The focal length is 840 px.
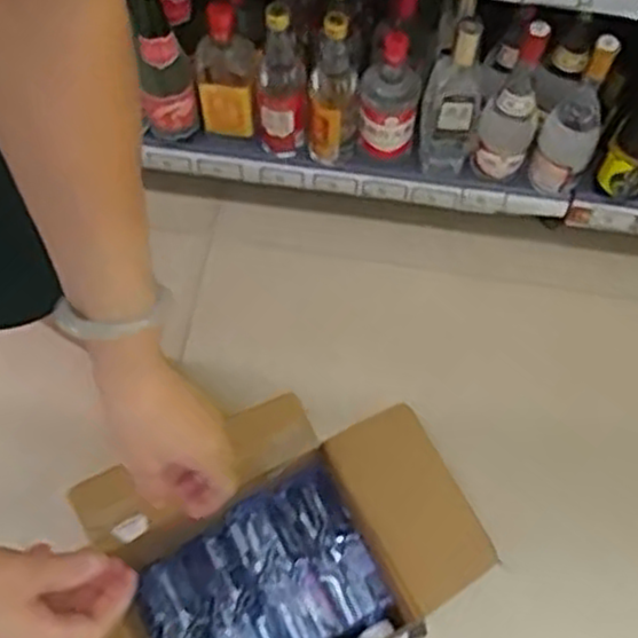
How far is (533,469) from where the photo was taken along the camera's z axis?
1.167 meters

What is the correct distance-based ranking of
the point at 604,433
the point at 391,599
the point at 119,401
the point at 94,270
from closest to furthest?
the point at 94,270 < the point at 119,401 < the point at 391,599 < the point at 604,433

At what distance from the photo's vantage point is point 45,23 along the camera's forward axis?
1.282 feet

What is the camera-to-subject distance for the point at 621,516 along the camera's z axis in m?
1.130

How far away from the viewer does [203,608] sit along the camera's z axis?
86.7cm

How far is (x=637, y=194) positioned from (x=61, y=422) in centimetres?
88.7

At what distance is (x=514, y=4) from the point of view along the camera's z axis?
924mm

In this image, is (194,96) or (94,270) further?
(194,96)

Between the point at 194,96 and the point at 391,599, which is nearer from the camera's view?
the point at 391,599

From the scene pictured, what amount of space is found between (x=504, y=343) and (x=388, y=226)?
0.840 feet

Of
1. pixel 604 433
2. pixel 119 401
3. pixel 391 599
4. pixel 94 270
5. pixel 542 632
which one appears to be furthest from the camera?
pixel 604 433

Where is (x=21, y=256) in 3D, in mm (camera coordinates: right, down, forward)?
(-265, -57, 756)

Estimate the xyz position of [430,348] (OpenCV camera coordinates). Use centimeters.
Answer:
(16.7, 4.4, 124.7)

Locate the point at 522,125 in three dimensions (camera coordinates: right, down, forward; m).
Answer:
(0.265, -0.251, 1.079)

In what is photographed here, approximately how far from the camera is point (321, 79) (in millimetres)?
1066

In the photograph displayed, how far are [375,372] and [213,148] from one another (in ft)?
1.325

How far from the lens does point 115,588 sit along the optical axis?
55.7 centimetres

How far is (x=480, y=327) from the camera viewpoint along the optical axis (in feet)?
4.082

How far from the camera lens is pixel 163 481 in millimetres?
577

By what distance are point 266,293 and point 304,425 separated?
55.1 cm

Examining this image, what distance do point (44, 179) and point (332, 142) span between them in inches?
29.18

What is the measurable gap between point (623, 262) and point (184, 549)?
784 mm
